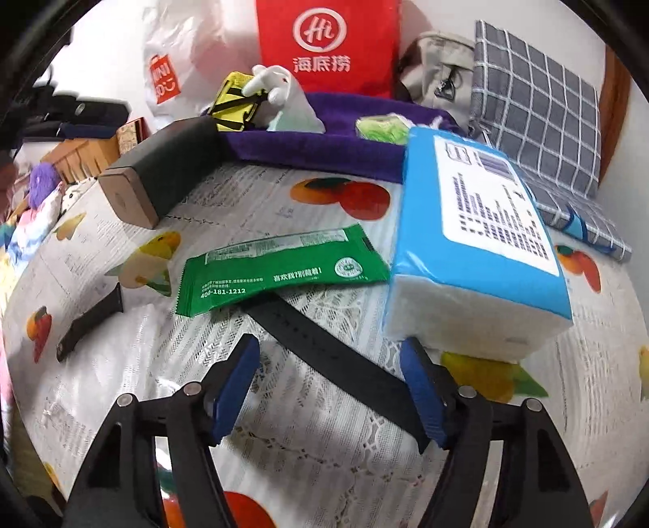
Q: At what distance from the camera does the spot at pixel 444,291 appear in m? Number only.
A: 0.078
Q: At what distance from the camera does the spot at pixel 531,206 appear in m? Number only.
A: 0.105
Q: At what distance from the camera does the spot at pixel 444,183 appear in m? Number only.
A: 0.110
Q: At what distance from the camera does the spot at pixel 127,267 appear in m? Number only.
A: 0.156
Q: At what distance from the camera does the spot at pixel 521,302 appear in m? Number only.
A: 0.071
